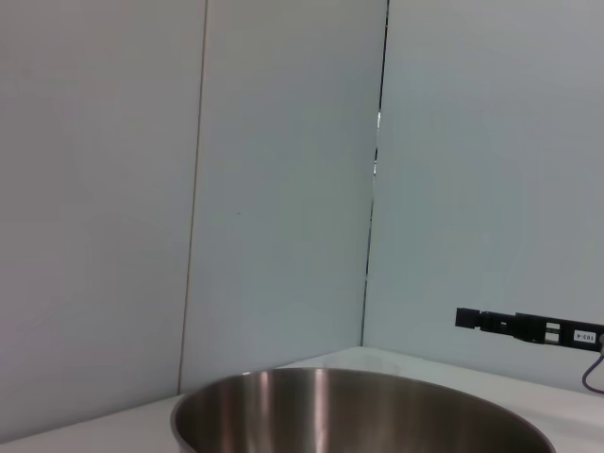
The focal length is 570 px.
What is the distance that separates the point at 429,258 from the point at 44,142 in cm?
60.3

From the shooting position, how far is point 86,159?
21.07 inches

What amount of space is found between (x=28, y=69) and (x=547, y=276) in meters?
0.691

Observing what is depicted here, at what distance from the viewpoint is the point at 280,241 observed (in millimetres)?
778

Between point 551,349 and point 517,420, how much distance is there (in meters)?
0.497

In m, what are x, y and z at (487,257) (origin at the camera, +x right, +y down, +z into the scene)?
(0.285, 0.042, 0.858)

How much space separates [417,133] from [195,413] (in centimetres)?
67.7

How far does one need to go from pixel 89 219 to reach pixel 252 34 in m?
0.311

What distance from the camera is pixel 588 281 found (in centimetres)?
78.2

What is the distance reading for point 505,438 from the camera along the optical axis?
0.367m

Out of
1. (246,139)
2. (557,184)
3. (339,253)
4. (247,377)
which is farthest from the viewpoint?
(339,253)

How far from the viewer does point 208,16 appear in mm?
643

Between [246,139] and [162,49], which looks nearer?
[162,49]

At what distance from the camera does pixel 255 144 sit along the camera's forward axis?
2.364 ft

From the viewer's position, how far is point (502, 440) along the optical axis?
0.368 m

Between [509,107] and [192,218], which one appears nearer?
[192,218]

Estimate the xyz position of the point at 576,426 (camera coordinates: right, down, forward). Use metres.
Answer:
(0.311, 0.219, 0.643)

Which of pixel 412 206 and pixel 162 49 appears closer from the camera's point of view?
pixel 162 49

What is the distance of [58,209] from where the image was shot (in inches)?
20.40

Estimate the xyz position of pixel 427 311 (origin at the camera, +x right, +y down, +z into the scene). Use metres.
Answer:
(0.209, 0.131, 0.910)

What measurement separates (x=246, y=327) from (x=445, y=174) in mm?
397

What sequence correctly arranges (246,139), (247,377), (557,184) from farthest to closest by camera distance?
(557,184), (246,139), (247,377)

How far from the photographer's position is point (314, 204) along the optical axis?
2.735 feet
